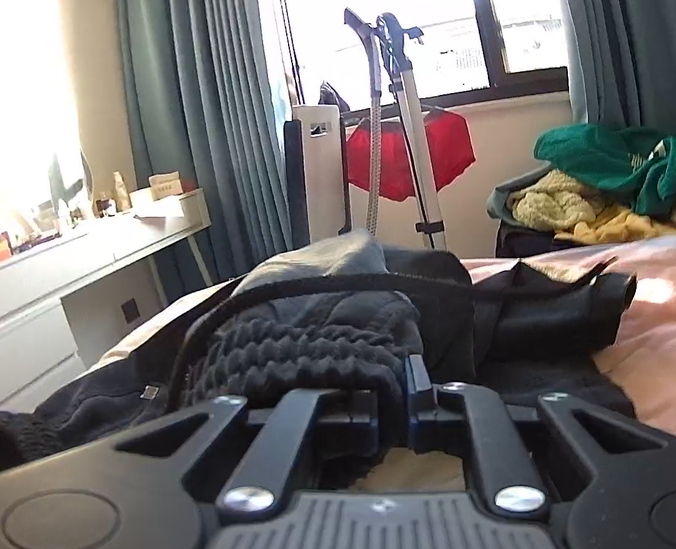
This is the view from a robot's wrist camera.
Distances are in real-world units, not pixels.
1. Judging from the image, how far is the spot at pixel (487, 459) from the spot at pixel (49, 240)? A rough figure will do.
About 5 ft.
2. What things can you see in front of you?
I can see dark clothing on a bed, a white desk with small items on it, blue-grey curtains, a window, a red garment, a tall upright appliance with poles, and a pile of green, cream and yellow fabrics.
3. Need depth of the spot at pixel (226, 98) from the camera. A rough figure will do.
About 6 ft.
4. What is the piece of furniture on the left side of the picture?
A white desk with drawers
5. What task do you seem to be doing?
I seem to be handling a dark piece of clothing on a bed, perhaps to fold or tidy it.
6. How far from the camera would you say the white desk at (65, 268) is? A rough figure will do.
About 4 ft.
